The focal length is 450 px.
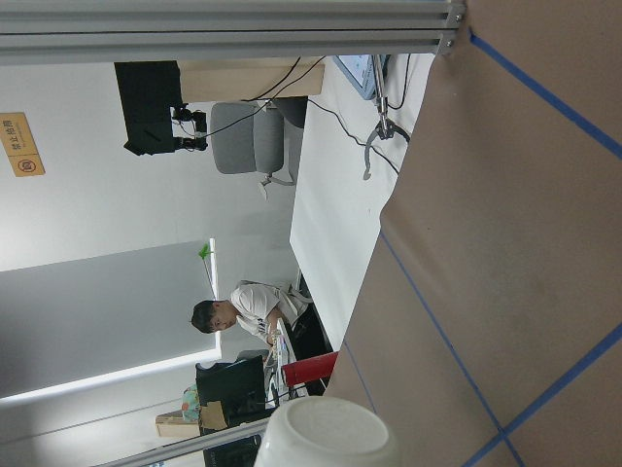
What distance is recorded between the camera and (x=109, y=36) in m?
0.439

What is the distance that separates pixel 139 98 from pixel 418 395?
3.168 feet

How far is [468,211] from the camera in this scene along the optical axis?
2.007 ft

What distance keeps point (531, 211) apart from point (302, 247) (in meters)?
1.243

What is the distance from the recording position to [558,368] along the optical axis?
1.669 ft

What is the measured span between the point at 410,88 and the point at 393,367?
555 millimetres

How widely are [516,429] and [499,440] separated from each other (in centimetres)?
5.0

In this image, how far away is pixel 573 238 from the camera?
46.3 centimetres

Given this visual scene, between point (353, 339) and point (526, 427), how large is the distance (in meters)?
0.550

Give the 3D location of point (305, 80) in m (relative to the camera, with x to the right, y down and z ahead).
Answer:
(-0.018, -0.424, 1.256)

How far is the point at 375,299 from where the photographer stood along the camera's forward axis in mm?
938

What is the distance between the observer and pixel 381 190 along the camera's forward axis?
41.47 inches

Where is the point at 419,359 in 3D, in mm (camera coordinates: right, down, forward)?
(192, 229, 806)

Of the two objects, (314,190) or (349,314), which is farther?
(314,190)

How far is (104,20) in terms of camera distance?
43.0 centimetres

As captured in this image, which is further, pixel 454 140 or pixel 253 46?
pixel 454 140

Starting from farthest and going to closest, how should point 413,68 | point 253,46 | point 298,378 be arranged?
1. point 298,378
2. point 413,68
3. point 253,46

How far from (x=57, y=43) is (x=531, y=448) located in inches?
27.80

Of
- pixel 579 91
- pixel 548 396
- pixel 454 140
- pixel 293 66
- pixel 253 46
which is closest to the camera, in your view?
pixel 579 91

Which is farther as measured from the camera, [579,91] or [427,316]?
[427,316]

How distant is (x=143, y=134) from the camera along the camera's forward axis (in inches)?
48.31

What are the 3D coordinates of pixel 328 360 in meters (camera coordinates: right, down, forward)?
(0.048, 0.385, 1.348)

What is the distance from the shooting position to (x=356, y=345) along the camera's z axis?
3.544ft
